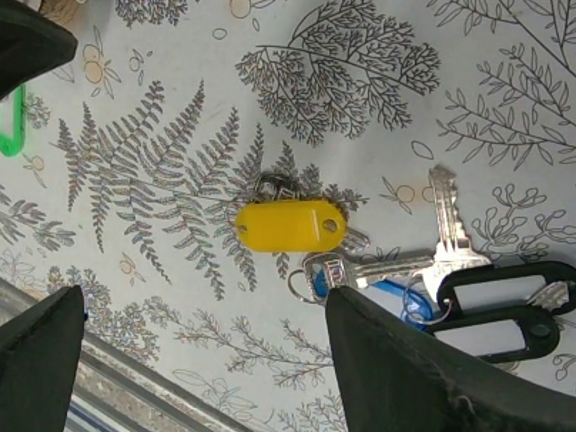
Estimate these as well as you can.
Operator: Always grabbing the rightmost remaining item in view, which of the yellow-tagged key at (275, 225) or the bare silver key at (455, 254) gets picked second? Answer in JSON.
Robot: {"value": "the yellow-tagged key"}
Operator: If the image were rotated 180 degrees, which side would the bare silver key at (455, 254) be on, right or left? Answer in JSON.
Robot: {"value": "left"}
